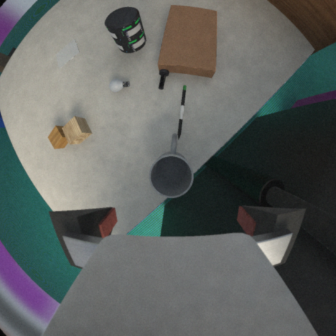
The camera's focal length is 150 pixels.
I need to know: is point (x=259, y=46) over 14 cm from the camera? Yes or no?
yes

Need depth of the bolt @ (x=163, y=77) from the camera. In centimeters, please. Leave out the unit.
28.6

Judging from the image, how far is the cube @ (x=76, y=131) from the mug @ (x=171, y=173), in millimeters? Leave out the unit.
236

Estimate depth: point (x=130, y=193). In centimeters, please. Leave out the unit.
34.9

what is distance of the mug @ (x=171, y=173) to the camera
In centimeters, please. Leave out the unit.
33.3

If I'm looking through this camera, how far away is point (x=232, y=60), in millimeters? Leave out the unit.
284

